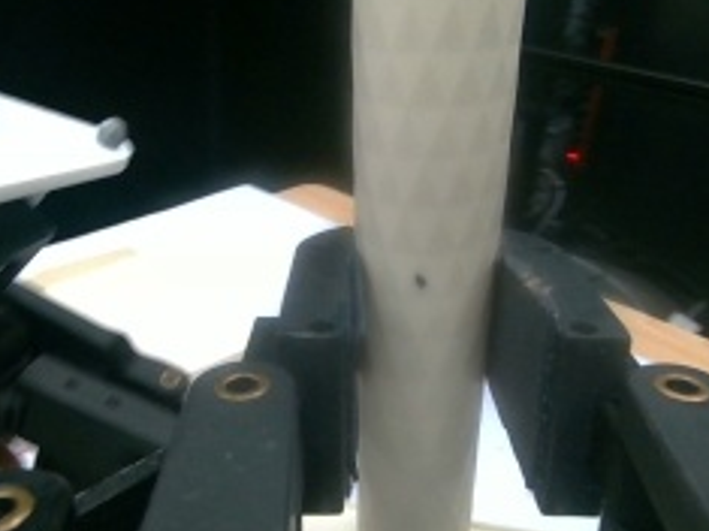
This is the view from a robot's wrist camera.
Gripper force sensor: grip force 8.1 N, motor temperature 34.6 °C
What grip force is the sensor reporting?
8.1 N

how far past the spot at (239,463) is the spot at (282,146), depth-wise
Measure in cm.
157 cm

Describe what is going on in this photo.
A black gripper is closed around a pale, upright object with a faint pattern and a small dark spot. Behind it are white surfaces and some wood-coloured edges. The background is mostly dark, with a small red light on the right.

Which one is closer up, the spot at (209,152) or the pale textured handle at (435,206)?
the pale textured handle at (435,206)

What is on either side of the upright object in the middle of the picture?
They are the black jaws of a gripper.

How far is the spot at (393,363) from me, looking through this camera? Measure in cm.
9 cm

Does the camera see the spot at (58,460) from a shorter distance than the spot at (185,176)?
yes

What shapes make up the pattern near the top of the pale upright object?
Rows of triangles

